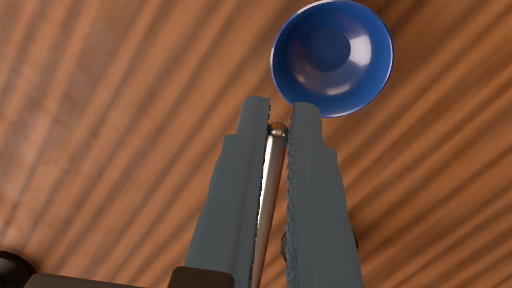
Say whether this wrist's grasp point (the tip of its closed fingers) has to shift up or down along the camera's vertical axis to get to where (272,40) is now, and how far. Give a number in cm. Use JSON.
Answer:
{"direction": "up", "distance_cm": 10.2}

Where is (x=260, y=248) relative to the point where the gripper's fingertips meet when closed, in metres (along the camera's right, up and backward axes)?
(-0.008, -0.064, -0.025)

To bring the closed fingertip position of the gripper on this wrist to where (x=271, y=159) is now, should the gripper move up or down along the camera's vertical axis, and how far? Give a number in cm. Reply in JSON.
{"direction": "down", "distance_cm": 1.9}

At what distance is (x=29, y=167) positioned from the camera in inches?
21.05

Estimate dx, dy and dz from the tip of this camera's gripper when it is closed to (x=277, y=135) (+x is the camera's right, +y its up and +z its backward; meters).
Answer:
(-0.001, -0.008, 0.007)

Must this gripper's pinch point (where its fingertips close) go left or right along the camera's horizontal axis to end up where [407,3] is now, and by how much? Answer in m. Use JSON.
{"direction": "right", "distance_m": 0.145}

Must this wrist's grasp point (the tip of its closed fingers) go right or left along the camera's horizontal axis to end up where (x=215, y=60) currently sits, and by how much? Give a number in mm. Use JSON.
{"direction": "left", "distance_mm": 56}

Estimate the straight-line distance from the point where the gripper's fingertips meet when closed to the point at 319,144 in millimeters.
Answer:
40

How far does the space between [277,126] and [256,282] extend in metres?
0.093

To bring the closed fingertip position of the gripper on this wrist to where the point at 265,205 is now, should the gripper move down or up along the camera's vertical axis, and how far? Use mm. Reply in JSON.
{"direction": "down", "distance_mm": 40}

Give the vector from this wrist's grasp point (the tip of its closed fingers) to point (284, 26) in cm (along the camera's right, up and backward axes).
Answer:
(1.7, 10.0, -19.6)

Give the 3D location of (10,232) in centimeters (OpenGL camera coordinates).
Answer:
(-38.4, -13.9, -60.1)

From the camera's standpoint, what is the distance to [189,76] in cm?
45.0

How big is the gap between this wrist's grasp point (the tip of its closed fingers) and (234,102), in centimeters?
29.9

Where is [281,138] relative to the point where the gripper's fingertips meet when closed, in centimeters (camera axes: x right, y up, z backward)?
(0.0, -1.0, 0.7)

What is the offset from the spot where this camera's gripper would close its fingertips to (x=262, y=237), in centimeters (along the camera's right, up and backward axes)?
(-0.7, -5.8, -2.1)

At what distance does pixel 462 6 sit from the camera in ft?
1.280

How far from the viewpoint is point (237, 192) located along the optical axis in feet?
0.336
